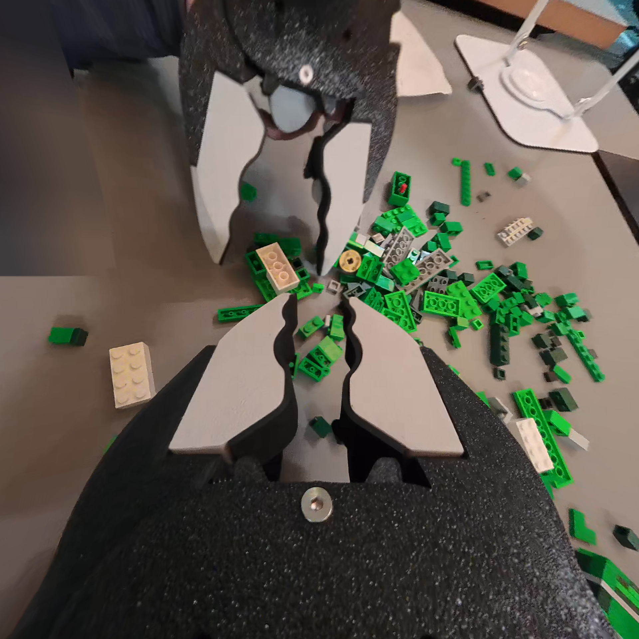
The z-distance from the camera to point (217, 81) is 11.9 centimeters.
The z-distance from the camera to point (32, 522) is 12.2 centimeters.
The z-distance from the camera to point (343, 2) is 11.3 centimeters.
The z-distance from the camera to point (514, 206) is 28.9 centimeters.
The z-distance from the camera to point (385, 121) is 14.5 centimeters.
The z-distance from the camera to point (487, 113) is 34.5 centimeters.
